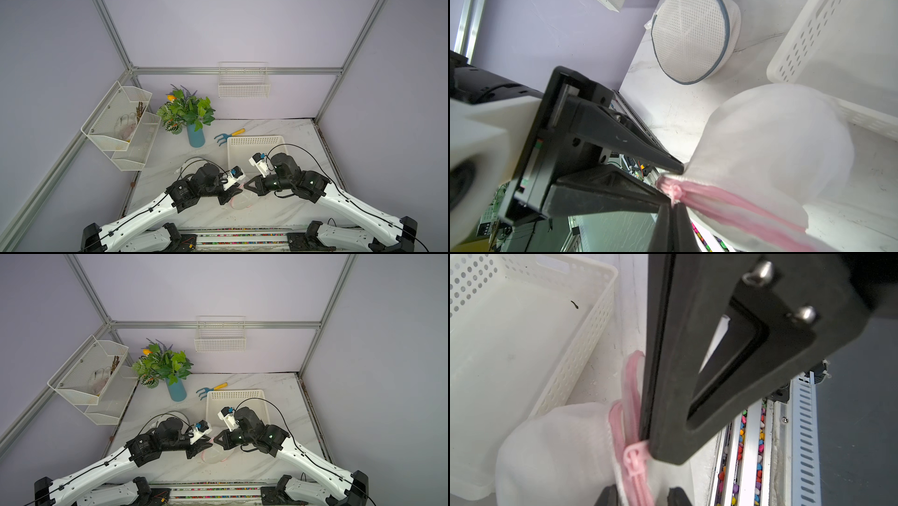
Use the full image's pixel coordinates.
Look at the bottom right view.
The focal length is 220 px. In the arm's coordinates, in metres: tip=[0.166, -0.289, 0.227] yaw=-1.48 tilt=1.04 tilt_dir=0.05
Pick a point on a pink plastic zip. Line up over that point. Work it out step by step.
Pink plastic zip: pixel (636, 458)
Where the gripper would land: (646, 498)
Gap right in the image ≈ -0.006 m
Gap up in the image ≈ 0.012 m
Image right, in the arm's axes = (cos(yaw), sin(yaw)) = (cos(-1.48), sin(-1.48)) = (0.091, -0.996)
Image up, in the arm's axes = (-sin(yaw), cos(yaw)) = (0.996, 0.091)
Move = gap right · image right + gap up · image up = -0.006 · (0.091, -0.996) + 0.012 · (0.996, 0.091) = (0.011, 0.007) m
New position = tip + move = (0.166, -0.289) + (0.011, 0.007) = (0.177, -0.282) m
Length of the move = √(0.011² + 0.007²) = 0.013 m
Lined up to begin with (within 0.02 m)? 0.013 < 0.02, so yes
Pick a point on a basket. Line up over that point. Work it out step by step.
Basket: pixel (583, 345)
Where the gripper would land: (646, 498)
Gap right in the image ≈ -0.083 m
Gap up in the image ≈ 0.199 m
Image right, in the arm's axes = (cos(yaw), sin(yaw)) = (cos(-1.48), sin(-1.48)) = (0.091, -0.996)
Image up, in the arm's axes = (-sin(yaw), cos(yaw)) = (0.996, 0.091)
Move = gap right · image right + gap up · image up = -0.083 · (0.091, -0.996) + 0.199 · (0.996, 0.091) = (0.191, 0.101) m
New position = tip + move = (0.166, -0.289) + (0.191, 0.101) = (0.357, -0.188) m
Length of the move = √(0.191² + 0.101²) = 0.216 m
Lined up to begin with (within 0.02 m)? 0.216 ≥ 0.02, so no
